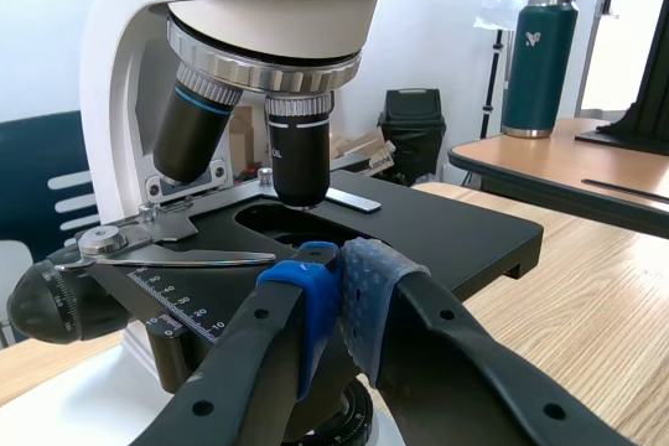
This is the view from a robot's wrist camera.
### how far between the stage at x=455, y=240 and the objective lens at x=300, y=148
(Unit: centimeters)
6.7 cm

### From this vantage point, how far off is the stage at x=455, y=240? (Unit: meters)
0.182 m

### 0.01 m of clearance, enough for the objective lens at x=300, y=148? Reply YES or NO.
NO

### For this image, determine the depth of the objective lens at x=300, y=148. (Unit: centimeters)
17.1 cm

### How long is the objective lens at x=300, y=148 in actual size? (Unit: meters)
0.040 m

